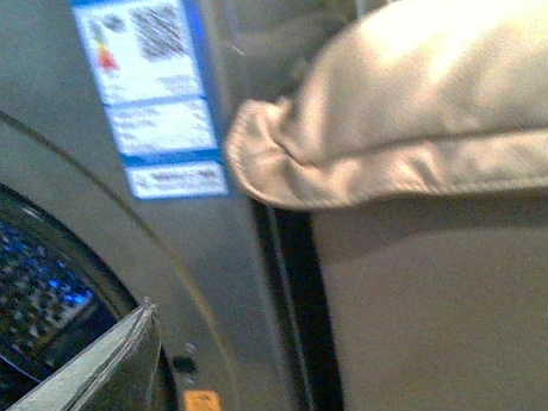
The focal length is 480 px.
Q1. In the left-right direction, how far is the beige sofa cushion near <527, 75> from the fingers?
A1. right by 9.7 centimeters

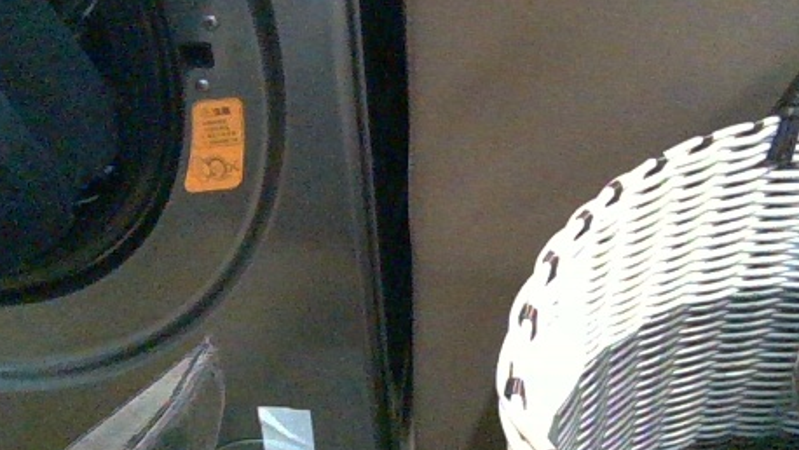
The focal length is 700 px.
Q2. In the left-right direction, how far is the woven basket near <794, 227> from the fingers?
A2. right by 20.0 centimeters

